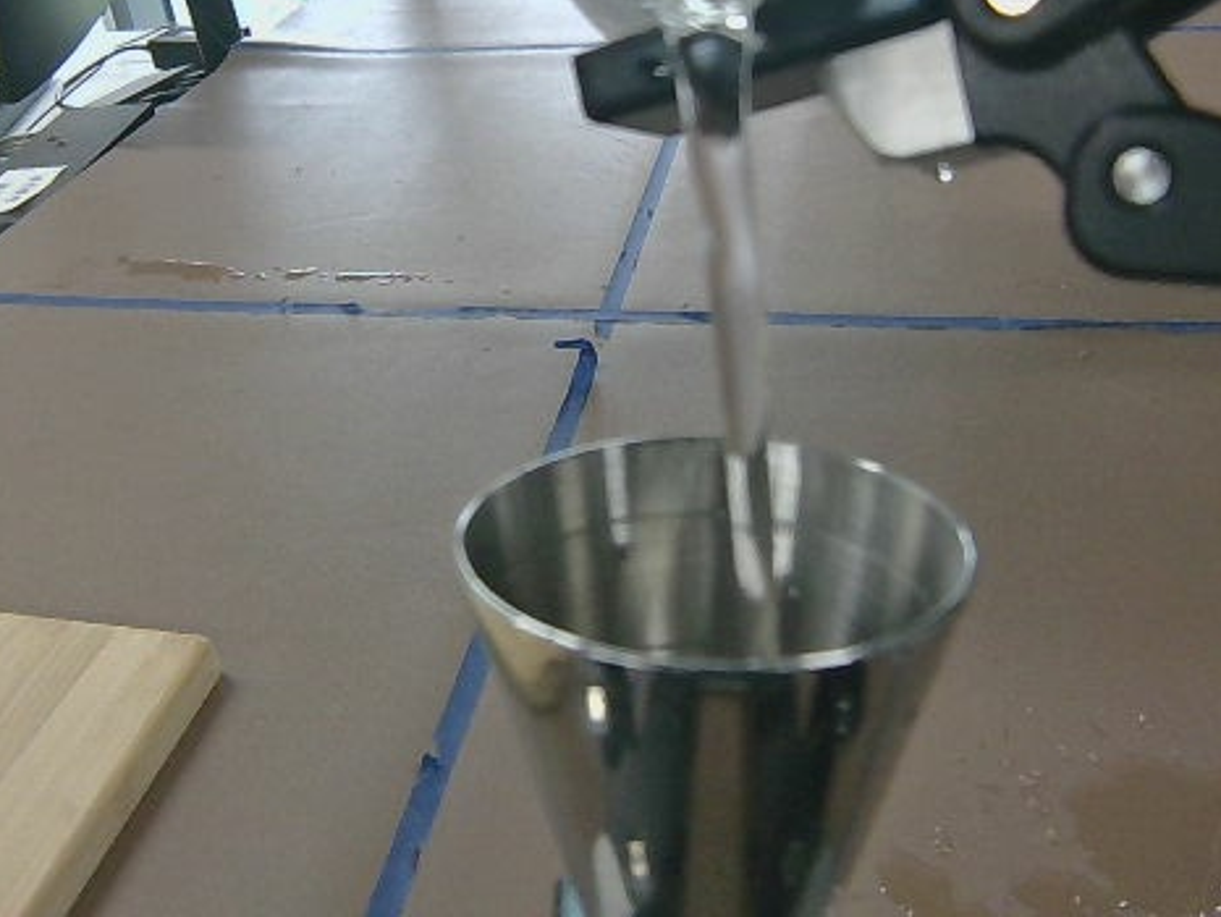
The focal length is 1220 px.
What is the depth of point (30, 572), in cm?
47.4
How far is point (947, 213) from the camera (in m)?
0.660
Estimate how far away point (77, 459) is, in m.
0.538
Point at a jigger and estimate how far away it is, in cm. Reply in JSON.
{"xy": [685, 774], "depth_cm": 18.1}
